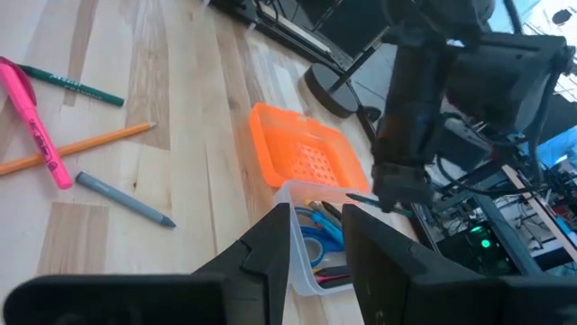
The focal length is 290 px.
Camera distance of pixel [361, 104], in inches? 30
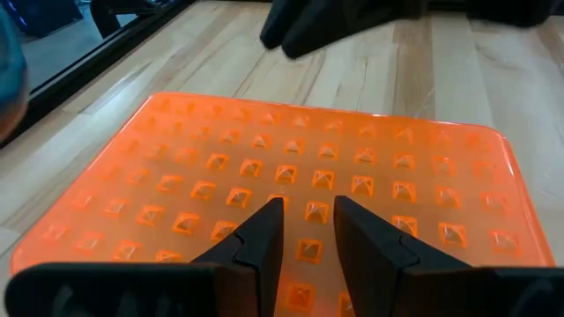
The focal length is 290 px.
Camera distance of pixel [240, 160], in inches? 5
